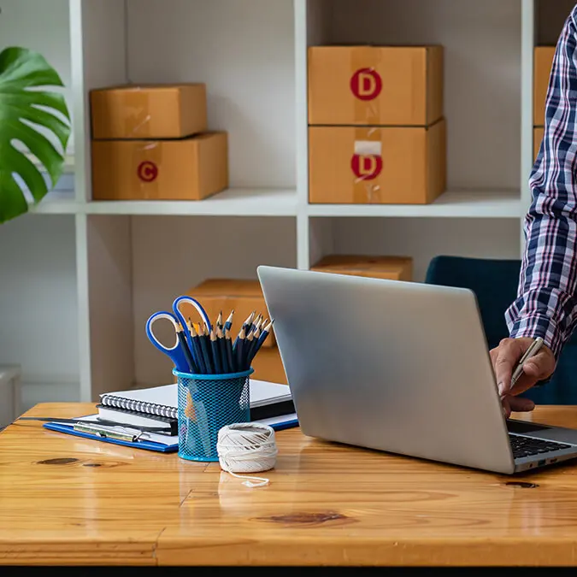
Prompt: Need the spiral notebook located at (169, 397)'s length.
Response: Approximately 0.24 m.

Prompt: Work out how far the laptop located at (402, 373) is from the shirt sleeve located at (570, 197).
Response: roughly 0.57 m

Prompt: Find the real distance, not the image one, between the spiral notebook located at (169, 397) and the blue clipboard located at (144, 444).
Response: Roughly 0.12 m in a straight line.

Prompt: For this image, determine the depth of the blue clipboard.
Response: Maybe 2.07 m.

